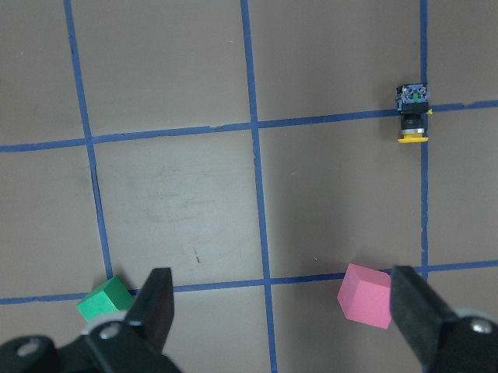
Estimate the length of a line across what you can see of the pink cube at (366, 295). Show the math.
Physical size: about 7.8 cm
Edges: (360, 322), (374, 269)
Apparent size = sqrt((374 - 360)^2 + (322 - 269)^2) = 55 px
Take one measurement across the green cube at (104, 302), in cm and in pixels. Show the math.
Physical size: about 4.3 cm
Edges: (95, 287), (110, 312)
Apparent size = sqrt((110 - 95)^2 + (312 - 287)^2) = 29 px
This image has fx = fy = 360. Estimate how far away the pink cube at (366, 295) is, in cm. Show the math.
Distance = focal length * physical size / apparent size = 360 * 7.8 / 55 = 51.1 cm
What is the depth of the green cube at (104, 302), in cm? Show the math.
Distance = focal length * physical size / apparent size = 360 * 4.3 / 29 = 53.4 cm
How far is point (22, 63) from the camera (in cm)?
50.0
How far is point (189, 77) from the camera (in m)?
0.502
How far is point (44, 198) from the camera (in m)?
0.535
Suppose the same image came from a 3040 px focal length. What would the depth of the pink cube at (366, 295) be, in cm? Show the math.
Distance = focal length * physical size / apparent size = 3040 * 7.8 / 55 = 431.1 cm
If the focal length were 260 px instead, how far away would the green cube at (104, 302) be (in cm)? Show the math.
Distance = focal length * physical size / apparent size = 260 * 4.3 / 29 = 38.6 cm
